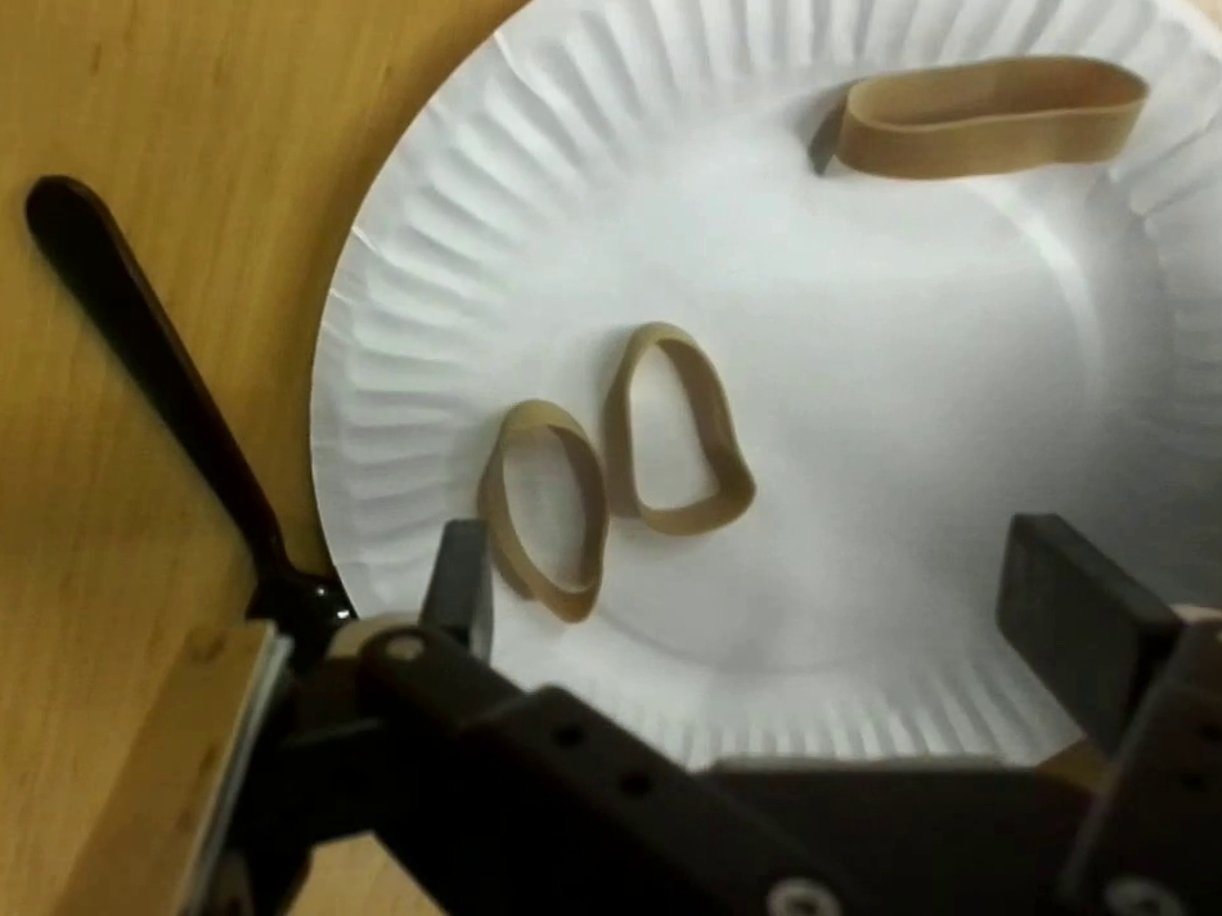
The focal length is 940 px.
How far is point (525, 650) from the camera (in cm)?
24.7
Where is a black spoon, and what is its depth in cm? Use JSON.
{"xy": [300, 598], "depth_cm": 23.2}
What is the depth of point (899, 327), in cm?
21.8
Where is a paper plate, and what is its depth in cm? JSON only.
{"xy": [1025, 341], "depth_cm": 21.9}
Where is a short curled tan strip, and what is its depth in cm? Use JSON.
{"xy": [1020, 113], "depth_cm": 19.5}
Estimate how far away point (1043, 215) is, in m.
0.21
